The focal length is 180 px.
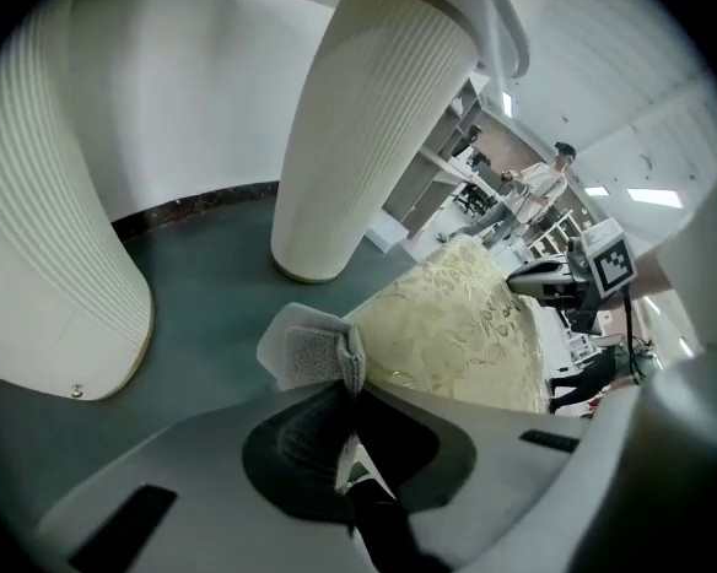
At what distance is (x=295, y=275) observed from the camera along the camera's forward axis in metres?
0.578

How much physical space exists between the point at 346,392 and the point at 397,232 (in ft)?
3.149

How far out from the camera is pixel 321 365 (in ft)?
0.362

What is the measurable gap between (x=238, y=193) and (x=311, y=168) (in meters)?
0.523

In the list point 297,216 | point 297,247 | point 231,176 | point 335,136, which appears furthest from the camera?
point 231,176

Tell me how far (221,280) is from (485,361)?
63.5cm

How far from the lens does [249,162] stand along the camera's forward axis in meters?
0.576

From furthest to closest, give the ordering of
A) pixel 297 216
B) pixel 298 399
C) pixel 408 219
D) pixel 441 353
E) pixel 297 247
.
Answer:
pixel 408 219
pixel 297 247
pixel 297 216
pixel 441 353
pixel 298 399

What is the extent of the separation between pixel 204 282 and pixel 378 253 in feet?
2.338

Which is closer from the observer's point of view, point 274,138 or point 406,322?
point 406,322

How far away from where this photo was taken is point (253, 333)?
1.488 feet

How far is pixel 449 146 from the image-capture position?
4.262ft

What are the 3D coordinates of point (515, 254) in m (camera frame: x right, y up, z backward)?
(3.857, 0.803, -3.795)

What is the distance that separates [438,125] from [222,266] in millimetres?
1684

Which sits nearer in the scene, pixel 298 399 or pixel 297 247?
pixel 298 399

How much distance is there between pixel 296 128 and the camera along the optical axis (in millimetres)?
294

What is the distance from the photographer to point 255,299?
1.658 ft

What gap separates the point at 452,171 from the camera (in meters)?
0.998

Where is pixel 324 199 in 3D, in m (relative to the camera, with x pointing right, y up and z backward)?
(-0.072, 0.190, -0.377)

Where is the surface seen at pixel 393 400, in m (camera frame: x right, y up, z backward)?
(0.017, -0.053, -0.077)

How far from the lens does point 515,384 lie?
0.438 feet

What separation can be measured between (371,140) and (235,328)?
53.8 centimetres

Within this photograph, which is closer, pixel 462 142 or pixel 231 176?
pixel 231 176
